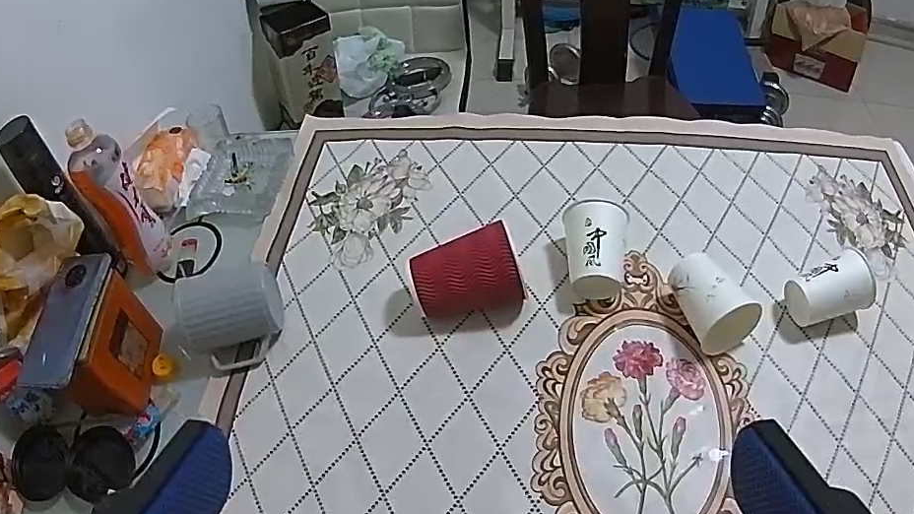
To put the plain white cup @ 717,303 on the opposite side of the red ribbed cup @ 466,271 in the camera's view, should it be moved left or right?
left
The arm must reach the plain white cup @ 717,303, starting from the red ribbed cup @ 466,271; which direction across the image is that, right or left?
right
